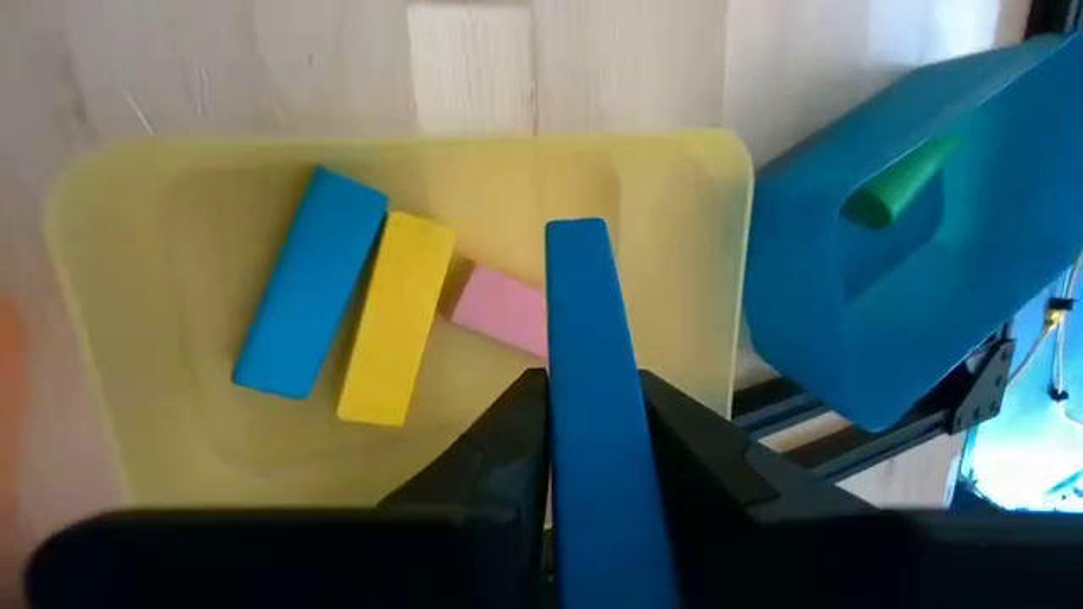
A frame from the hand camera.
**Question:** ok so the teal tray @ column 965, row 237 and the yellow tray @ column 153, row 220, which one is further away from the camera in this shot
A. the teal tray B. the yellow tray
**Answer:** A

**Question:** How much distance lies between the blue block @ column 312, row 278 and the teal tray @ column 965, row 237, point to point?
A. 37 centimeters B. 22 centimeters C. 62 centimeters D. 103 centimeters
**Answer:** A

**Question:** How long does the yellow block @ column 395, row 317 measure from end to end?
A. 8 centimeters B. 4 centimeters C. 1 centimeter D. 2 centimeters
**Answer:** A

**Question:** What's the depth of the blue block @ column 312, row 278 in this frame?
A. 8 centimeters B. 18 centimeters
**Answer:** B

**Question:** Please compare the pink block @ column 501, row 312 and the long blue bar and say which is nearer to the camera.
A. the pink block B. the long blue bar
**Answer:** B

